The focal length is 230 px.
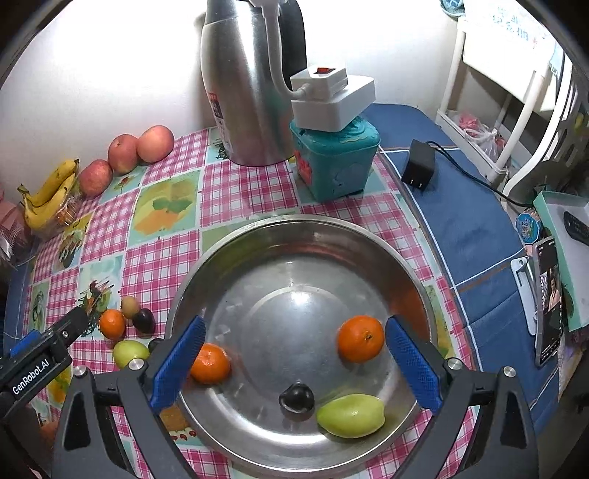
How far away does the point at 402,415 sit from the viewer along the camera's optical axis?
5.18 inches

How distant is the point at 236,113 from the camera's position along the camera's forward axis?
23.4cm

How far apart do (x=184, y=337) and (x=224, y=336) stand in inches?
4.95

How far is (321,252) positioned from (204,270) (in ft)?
0.383

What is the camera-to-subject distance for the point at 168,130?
12.89 inches

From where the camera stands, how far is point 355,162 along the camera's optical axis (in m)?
0.215

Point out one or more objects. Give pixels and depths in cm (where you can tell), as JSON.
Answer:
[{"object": "dark plum", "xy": [296, 397], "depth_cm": 15.4}, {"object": "black adapter", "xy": [418, 164], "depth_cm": 24.2}, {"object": "steel bowl", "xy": [302, 220], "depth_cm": 21.6}, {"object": "phone", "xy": [548, 299]}, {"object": "green fruit", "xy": [351, 414], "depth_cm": 13.3}]

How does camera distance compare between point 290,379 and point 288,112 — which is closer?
point 290,379

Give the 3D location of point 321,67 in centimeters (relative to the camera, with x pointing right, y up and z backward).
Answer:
(2.4, 16.2, -14.7)

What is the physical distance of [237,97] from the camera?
0.215m

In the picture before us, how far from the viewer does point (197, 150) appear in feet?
1.138

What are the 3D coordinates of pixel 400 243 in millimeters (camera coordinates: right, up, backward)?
(120, 11, -235)

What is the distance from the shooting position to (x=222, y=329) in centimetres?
20.4

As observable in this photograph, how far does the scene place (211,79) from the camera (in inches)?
7.84

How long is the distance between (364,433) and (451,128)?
57.9 cm

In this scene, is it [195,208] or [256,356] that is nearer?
[256,356]

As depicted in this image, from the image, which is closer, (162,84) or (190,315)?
(190,315)

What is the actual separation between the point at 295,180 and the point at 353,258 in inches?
5.35
